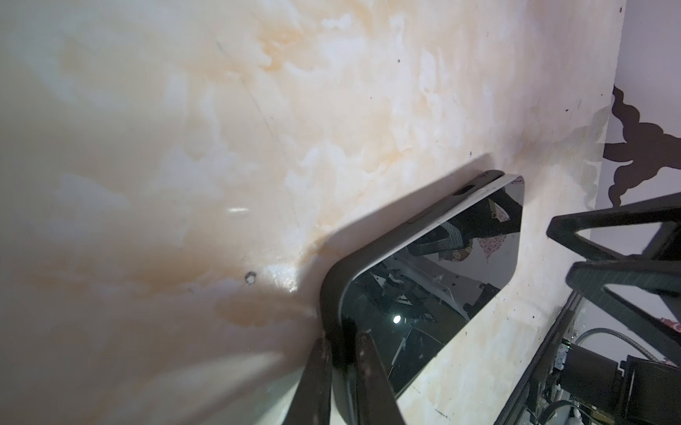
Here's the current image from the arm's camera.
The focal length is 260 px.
Measure the surface at (534,387) to the surface at (227,379), straight line. [centimeters] No need to be exact. Just the number. -> 40
Camera-to-surface at (572,175) range? [centimeters] No need to be exact. Just the number. -> 34
Work out how far the surface at (526,353) is from the camera's viewpoint. [centimeters] No need to be exact. Just the number. -> 31
Does the surface at (499,377) lie beyond 13 centimeters of the camera? Answer yes or no. -> yes
The surface at (309,352) and the surface at (461,306): which of them is farther from the lens? -> surface at (461,306)
Straight-line distance, the surface at (461,306) to the surface at (499,377)? [centimeters] No need to be exact. Just the number. -> 17
Say the depth of the surface at (534,387). [centimeters] No need to be exact. Just the number. -> 33
please estimate depth for the surface at (227,379)
[centimeters] No need to be exact. Just the number. -> 8
